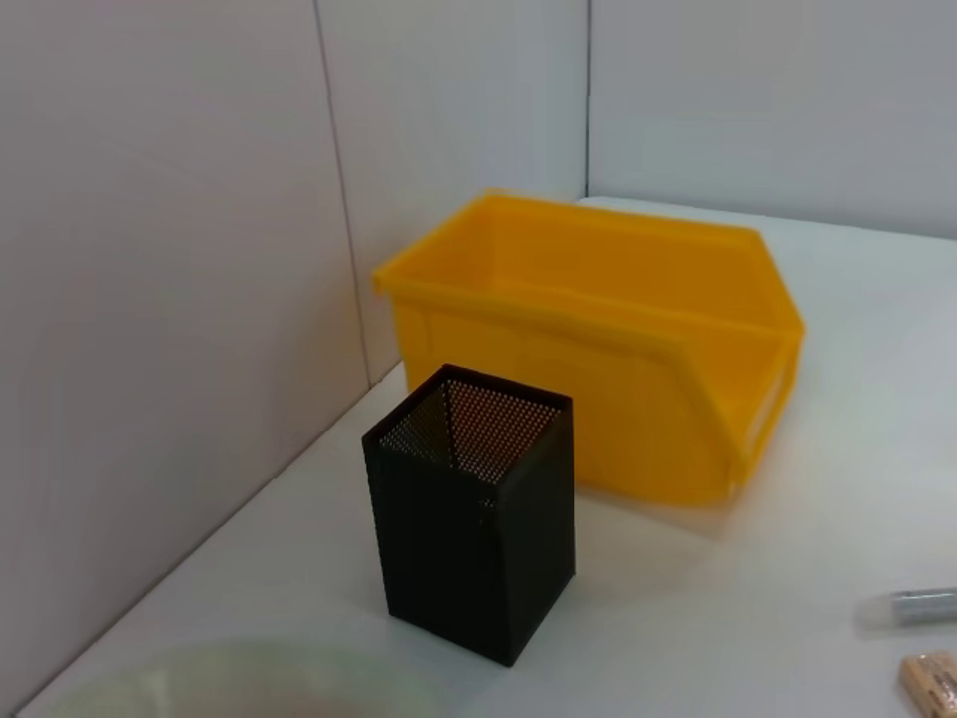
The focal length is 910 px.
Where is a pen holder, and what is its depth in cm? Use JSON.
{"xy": [476, 510], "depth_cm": 38.4}
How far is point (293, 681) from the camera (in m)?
0.426
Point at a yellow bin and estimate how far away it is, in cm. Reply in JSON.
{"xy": [598, 352], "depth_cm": 47.3}
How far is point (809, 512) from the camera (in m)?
0.510
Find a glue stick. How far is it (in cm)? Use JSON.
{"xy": [912, 606], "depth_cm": 43.3}
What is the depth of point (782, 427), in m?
0.579
